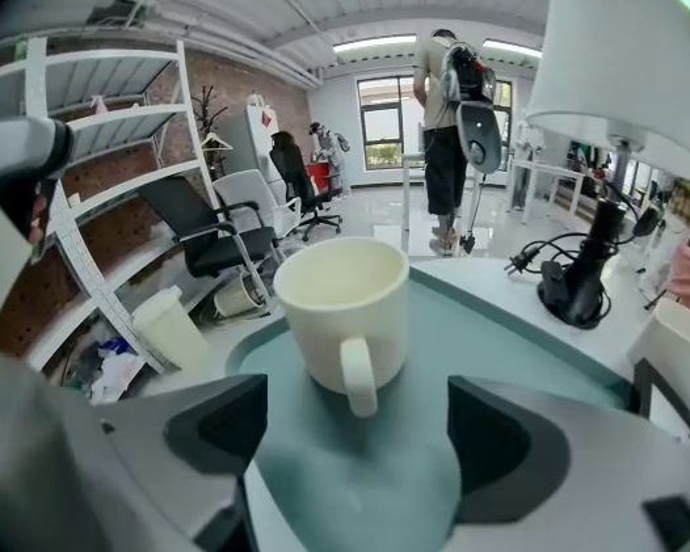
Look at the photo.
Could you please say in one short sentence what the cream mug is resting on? The mug is on a teal tray.
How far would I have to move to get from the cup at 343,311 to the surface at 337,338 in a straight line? 19 mm
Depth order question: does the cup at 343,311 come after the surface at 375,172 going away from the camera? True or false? False
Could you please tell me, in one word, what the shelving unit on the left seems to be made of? Metal
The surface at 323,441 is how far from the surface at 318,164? 3784 mm
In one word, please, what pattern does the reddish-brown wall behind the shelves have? Brick
